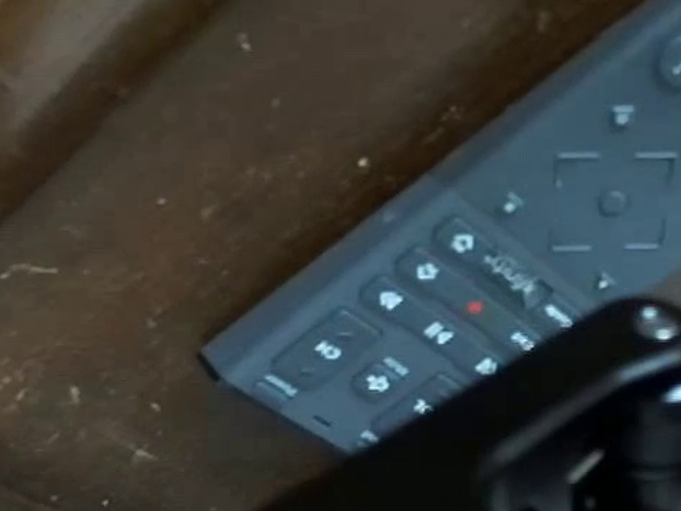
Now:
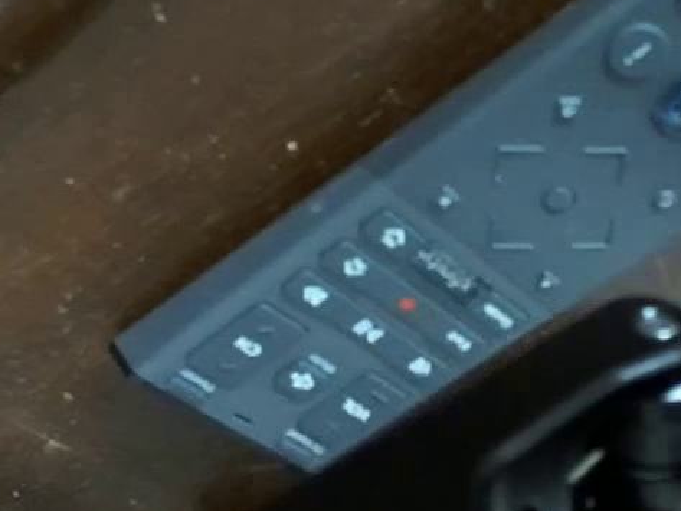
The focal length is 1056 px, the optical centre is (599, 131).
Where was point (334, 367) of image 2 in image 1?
[407, 369]
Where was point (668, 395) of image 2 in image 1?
on the gripper
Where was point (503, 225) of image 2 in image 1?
[562, 228]
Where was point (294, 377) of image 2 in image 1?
[370, 380]
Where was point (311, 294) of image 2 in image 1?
[387, 298]
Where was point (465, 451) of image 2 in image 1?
on the gripper
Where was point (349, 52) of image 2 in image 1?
[416, 73]
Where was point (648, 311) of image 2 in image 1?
on the gripper
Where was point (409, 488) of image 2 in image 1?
on the gripper
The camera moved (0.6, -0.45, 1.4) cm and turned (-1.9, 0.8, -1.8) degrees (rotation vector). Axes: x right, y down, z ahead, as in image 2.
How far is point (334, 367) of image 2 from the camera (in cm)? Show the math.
Match in image 1: (407, 369)
Lens distortion: small
Without the rotation = (407, 369) rotated by (1.9, -0.8, 1.8) degrees = (386, 327)
Shift in x = 386 - 334 = 52 px
Pixels from centre = 386 - 599 = -213 px
Depth = (focal length * move right - pixels from centre * move ahead) / shift = (1056 * 0.6 - (-213) * 1.4) / 52 = (633.6 - (-298.2)) / 52 = 931.8 / 52 = 17.9 cm
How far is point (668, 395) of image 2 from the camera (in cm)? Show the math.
Match in image 1: it moves with the camera, so can't triangulate
Depth by eye ≈ 11.6 cm
